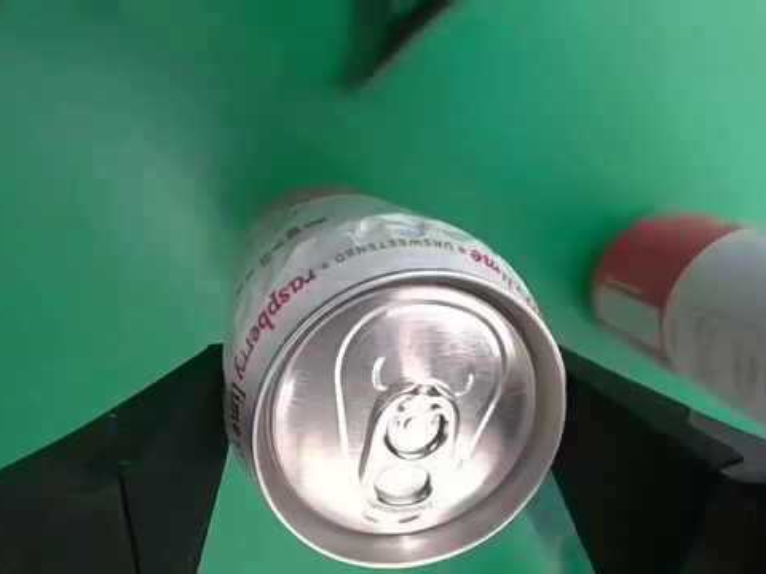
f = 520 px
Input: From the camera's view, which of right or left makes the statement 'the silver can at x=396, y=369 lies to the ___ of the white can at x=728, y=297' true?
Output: Left
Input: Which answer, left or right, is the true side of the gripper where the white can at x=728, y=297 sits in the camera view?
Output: Right
